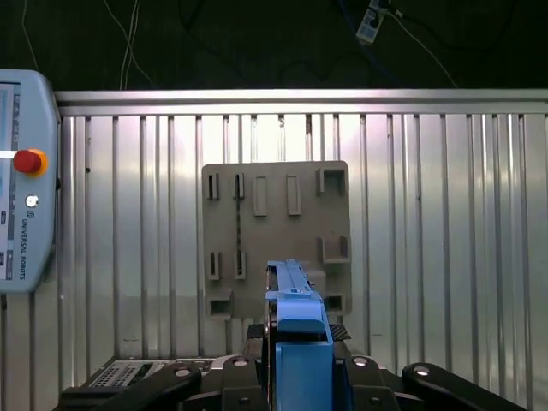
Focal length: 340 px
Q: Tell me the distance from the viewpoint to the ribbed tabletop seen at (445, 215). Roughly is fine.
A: Roughly 20 in.
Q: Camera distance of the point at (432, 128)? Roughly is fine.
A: Roughly 20 in.
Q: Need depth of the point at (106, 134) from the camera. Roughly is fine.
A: Roughly 19 in.
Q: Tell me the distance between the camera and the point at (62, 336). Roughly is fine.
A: Roughly 19 in.
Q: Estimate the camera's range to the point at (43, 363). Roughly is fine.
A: Roughly 19 in.
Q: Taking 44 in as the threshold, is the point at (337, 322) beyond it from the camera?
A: Nope.
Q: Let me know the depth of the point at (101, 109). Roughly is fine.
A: Roughly 19 in.
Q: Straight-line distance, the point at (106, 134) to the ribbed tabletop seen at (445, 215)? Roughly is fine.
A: Roughly 20 in.
